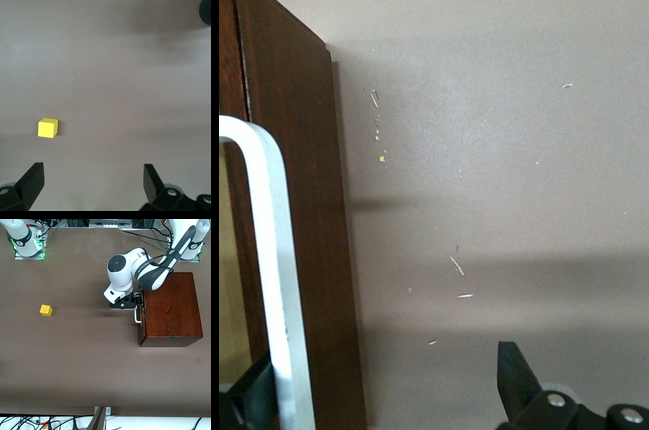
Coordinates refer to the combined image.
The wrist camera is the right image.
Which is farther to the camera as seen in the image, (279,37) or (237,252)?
(279,37)

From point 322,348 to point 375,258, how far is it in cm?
8.4

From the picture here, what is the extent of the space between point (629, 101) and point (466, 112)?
0.11 meters

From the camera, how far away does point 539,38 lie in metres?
0.24

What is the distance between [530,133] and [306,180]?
15.5cm

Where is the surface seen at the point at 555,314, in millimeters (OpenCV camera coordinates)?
(88, 73, 256)

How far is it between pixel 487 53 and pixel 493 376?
0.24 meters

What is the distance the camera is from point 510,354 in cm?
13.5

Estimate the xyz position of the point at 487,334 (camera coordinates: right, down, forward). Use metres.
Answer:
(0.041, 0.091, 0.265)

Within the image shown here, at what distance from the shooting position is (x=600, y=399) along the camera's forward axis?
25.5cm

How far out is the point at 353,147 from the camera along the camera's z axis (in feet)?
0.89

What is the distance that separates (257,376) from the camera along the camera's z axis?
11.8cm

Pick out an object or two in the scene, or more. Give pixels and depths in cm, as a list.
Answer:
- handle [272,270]: 12.0 cm

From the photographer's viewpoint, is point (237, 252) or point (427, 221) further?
point (427, 221)

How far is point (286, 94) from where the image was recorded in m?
0.19

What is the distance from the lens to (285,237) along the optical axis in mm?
126

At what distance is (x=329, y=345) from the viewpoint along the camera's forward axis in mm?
222
